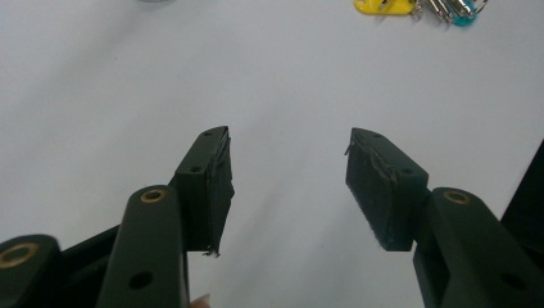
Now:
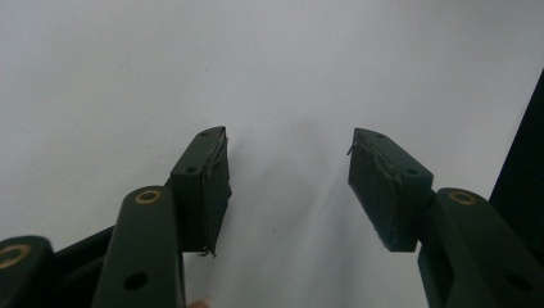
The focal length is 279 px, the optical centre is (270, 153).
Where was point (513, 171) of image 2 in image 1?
[513, 220]
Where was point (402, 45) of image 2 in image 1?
[425, 118]
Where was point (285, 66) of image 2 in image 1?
[336, 131]
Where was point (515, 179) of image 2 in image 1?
[514, 226]
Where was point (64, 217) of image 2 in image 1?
hidden
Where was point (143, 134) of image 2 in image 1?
[240, 175]
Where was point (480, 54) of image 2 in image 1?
[489, 126]
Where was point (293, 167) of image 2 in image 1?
[339, 205]
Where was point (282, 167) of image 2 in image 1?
[332, 204]
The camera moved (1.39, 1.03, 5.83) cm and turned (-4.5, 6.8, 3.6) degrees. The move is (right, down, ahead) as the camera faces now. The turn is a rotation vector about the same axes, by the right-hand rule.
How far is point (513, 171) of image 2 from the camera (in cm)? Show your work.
In image 1: (513, 220)
Lens distortion: small
With the camera's turn undone = (513, 220) rotated by (4.5, -6.8, -3.6) degrees = (460, 180)
Parallax in x = 460 − 513 = -53 px
Pixels from centre = 460 − 270 = 190 px
Depth = (focal length × move right − pixels from centre × move ahead) ÷ parallax = (279 × 1.39 − 190 × 5.83) ÷ (-53) = (387.81 − 1107.7) ÷ (-53) = -719.89 ÷ (-53) = 13.6 cm
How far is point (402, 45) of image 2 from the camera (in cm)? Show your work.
In image 1: (425, 118)
Lens distortion: small
With the camera's turn undone = (425, 118) rotated by (4.5, -6.8, -3.6) degrees = (383, 90)
Parallax in y = 90 − 45 = 45 px
Pixels from centre = 90 − 153 = -63 px
Depth = (focal length × move down − pixels from centre × move ahead) ÷ parallax = (279 × 1.03 − (-63) × 5.83) ÷ 45 = (287.37 − (-367.29)) ÷ 45 = 654.66 ÷ 45 = 14.5 cm
